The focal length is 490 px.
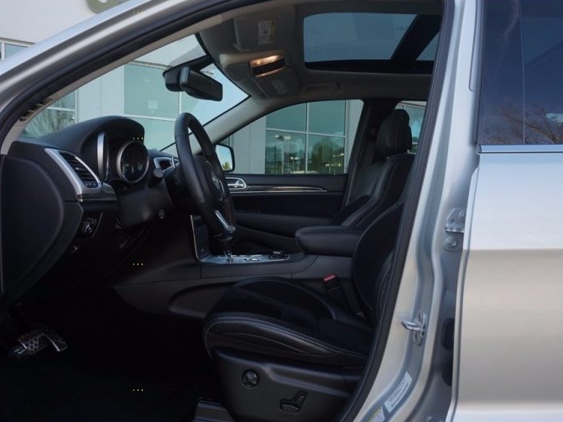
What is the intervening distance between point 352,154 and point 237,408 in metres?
2.57

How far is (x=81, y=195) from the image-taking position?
149 centimetres

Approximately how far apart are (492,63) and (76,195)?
3.88 feet

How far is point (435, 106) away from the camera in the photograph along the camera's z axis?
1101 mm

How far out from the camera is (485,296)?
3.02 feet

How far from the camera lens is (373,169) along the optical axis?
131 inches

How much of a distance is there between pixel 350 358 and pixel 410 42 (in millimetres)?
1939

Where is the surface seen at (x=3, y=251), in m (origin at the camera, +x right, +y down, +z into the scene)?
(-0.76, 0.11, 1.37)

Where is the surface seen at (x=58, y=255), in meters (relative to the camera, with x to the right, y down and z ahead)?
(-0.68, 0.14, 1.51)

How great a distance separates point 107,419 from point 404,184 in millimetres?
1819

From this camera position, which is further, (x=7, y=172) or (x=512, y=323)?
(x=7, y=172)

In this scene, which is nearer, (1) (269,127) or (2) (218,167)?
(2) (218,167)

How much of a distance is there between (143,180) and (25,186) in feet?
2.49

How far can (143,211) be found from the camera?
6.86 feet

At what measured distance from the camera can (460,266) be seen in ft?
3.05

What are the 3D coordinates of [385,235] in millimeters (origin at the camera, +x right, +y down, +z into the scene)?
(419, 98, 1941)

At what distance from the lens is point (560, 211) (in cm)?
90

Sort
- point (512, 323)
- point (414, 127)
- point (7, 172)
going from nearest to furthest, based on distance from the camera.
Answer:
1. point (512, 323)
2. point (7, 172)
3. point (414, 127)

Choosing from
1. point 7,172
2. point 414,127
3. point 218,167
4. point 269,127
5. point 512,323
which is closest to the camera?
point 512,323

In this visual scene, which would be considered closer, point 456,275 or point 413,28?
point 456,275

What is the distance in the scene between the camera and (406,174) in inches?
105

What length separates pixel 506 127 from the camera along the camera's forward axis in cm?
103

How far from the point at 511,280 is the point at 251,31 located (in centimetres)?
194
